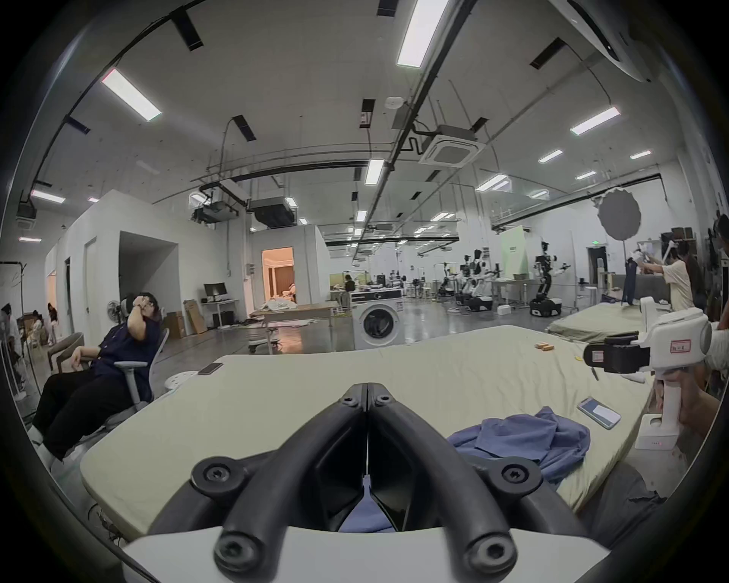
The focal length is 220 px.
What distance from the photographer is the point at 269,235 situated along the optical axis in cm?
690.5

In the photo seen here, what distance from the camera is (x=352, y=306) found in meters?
2.380

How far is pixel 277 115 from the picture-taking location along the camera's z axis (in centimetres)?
394.4

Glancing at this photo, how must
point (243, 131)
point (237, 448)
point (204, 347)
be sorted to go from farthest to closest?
point (243, 131), point (204, 347), point (237, 448)

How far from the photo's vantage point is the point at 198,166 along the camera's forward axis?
15.977 ft

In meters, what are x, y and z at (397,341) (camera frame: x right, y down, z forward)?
(0.379, 0.587, 2.465)

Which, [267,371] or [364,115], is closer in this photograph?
[267,371]

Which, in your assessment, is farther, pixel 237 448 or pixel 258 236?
pixel 258 236

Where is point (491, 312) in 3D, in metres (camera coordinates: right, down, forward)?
(3.065, 0.512, 4.633)

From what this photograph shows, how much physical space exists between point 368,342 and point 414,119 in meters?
3.606

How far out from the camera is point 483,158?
21.141ft

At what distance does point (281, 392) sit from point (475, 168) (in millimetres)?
9466

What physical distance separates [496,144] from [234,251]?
9576mm

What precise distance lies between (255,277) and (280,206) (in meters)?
2.717

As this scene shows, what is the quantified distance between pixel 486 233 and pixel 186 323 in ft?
32.150

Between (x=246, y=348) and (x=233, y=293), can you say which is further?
(x=233, y=293)

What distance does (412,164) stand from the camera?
709.5cm

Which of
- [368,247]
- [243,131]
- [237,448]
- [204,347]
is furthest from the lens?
[368,247]

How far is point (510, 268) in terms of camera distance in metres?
5.068

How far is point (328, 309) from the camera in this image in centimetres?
235.5

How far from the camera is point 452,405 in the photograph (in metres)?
0.569

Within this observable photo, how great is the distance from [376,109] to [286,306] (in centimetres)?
533.7

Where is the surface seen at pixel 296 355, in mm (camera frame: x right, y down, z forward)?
(-393, 369, 1165)
